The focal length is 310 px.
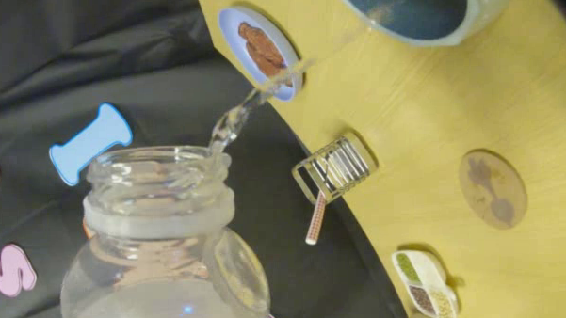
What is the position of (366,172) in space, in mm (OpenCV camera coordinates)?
(127, 19, 454)

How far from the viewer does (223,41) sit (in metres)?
0.69

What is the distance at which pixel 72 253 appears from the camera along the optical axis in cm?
69.7

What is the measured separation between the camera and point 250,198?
76.7 cm

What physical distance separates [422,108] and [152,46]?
35.25 inches

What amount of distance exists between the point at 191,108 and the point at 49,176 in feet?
1.72

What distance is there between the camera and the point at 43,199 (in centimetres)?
74.3

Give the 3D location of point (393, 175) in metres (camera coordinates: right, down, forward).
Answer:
(0.163, 0.021, 0.432)

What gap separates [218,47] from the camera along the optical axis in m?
0.75

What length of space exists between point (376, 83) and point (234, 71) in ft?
2.02

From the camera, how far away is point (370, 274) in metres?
0.74

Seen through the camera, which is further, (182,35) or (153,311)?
(182,35)

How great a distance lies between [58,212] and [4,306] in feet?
1.70

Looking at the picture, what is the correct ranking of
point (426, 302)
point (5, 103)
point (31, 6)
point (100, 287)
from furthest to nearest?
point (5, 103) > point (31, 6) > point (426, 302) > point (100, 287)

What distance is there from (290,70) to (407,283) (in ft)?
1.51

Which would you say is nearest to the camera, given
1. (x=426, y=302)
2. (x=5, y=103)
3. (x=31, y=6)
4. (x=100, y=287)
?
(x=100, y=287)

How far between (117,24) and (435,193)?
1.09 m

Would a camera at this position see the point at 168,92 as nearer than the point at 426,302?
No

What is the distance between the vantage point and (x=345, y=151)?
45.9 cm

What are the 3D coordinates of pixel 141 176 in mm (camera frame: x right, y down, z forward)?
(-36, 5, 73)

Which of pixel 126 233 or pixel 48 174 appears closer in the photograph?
pixel 126 233

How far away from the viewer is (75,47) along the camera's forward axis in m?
0.87

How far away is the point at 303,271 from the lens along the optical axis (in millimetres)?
729
